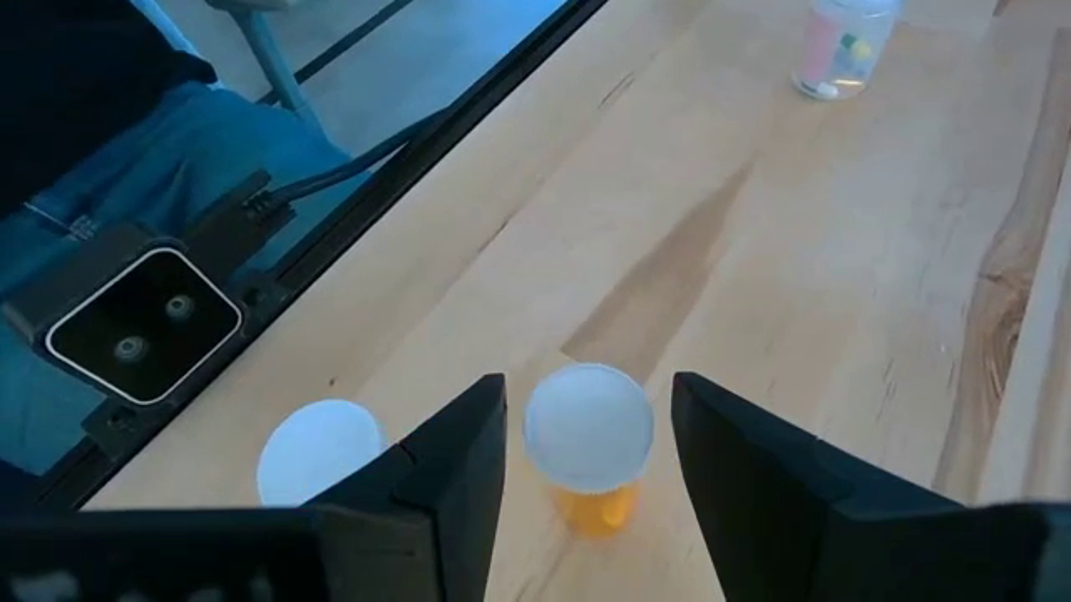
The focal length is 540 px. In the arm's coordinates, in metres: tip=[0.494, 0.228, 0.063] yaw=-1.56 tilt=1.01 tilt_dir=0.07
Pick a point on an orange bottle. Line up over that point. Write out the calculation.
Orange bottle: at (589, 450)
Where the gripper would land: (599, 394)
Error right in the image ≈ -0.002 m
Error up in the image ≈ -0.015 m
Image right, in the arm's axes = (cos(yaw), sin(yaw)) = (cos(-1.56), sin(-1.56)) = (0.011, -1.000)
Image up, in the arm's axes = (-sin(yaw), cos(yaw)) = (1.000, 0.011)
Move = error right × image right + error up × image up = -0.002 × (0.011, -1.000) + (-0.015) × (1.000, 0.011) = (-0.015, 0.002) m
New position = tip + move = (0.494, 0.228) + (-0.015, 0.002) = (0.479, 0.230) m
Length of the move = √((-0.015)² + 0.002²) = 0.015 m
Lined up before the move (within 0.02 m)? 0.015 < 0.02, so yes
